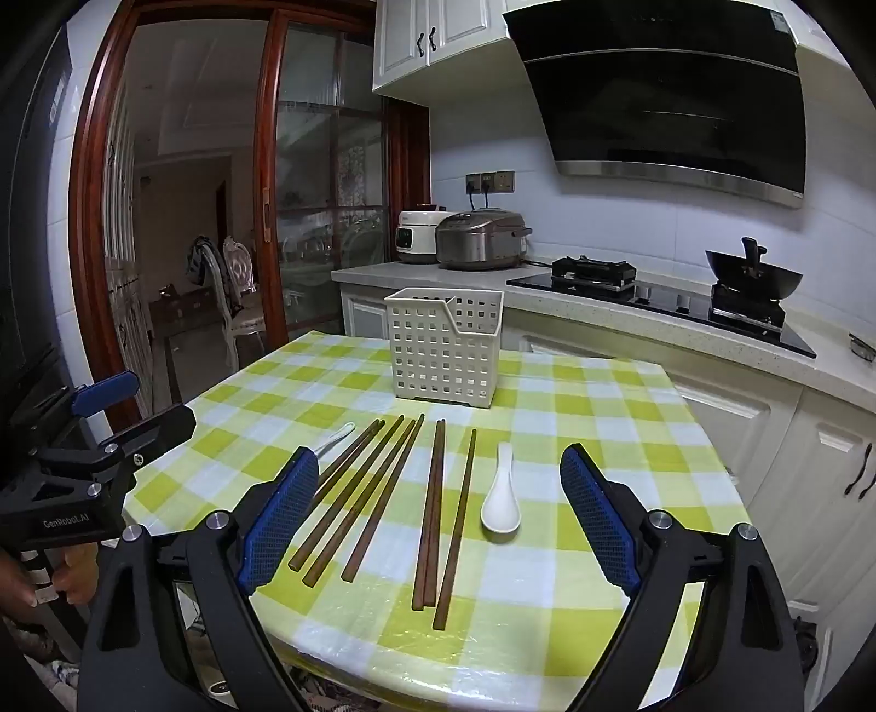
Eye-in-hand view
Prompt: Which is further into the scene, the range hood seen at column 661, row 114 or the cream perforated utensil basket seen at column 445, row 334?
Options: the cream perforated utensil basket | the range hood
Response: the range hood

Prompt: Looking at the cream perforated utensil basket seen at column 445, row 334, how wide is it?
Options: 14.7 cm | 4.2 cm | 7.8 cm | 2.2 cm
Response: 14.7 cm

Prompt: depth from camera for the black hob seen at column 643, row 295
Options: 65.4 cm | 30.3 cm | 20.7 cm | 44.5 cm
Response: 65.4 cm

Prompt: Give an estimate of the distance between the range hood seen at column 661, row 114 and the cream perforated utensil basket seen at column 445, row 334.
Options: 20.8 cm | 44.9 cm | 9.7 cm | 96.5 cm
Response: 96.5 cm

